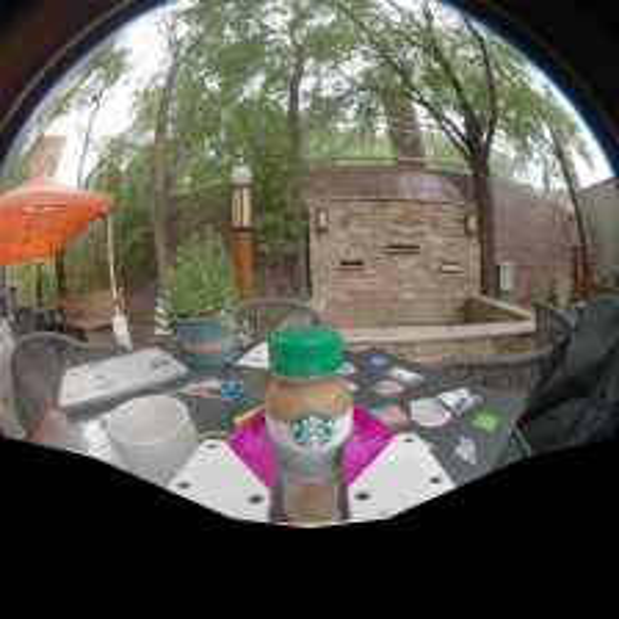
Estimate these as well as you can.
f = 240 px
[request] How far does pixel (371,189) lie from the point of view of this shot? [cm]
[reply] 307 centimetres
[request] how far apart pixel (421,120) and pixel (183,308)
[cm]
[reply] 436 centimetres
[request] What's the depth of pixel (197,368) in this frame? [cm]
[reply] 48 centimetres
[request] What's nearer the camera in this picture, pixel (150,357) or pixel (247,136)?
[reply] pixel (150,357)
